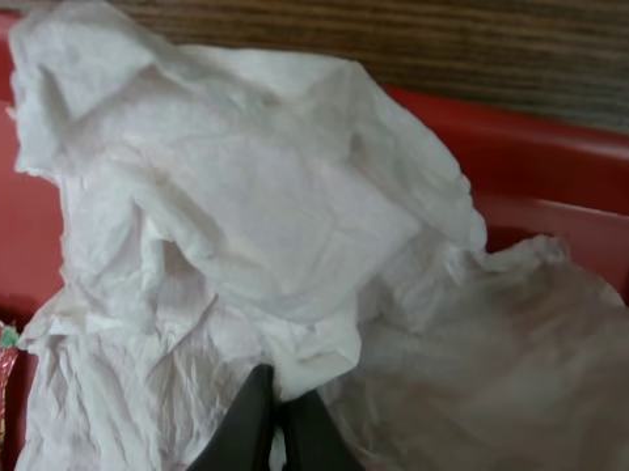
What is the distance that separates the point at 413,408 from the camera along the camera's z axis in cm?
8.8

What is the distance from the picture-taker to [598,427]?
0.092 m

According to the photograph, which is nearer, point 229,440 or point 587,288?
point 229,440

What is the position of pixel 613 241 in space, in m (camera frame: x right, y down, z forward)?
(0.065, 0.001, 0.097)

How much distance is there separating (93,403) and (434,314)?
0.072m

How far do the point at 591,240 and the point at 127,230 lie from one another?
9.6cm

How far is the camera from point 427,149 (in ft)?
0.231

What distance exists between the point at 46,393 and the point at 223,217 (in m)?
0.057

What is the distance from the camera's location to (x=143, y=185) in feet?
0.222

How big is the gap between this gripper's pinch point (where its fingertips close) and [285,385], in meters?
0.016

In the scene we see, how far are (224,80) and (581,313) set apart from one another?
3.16 inches

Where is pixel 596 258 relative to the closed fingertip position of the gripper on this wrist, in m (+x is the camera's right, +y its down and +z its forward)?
(0.070, -0.029, 0.003)

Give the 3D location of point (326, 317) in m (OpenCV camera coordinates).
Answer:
(0.002, 0.015, 0.080)

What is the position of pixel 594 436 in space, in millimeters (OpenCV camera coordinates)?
(58, 42, 92)

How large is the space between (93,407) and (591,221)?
0.113 m

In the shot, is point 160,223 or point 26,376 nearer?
point 160,223

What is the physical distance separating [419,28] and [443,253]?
0.136 feet

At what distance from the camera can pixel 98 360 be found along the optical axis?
0.276ft

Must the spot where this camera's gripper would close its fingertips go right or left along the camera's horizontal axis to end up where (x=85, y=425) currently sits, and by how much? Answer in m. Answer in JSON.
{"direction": "left", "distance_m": 0.040}

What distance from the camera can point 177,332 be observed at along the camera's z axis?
0.082 meters

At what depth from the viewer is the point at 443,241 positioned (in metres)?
0.078

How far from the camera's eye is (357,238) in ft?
0.244

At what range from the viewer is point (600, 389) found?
0.091 metres

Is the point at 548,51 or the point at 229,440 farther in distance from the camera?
the point at 548,51
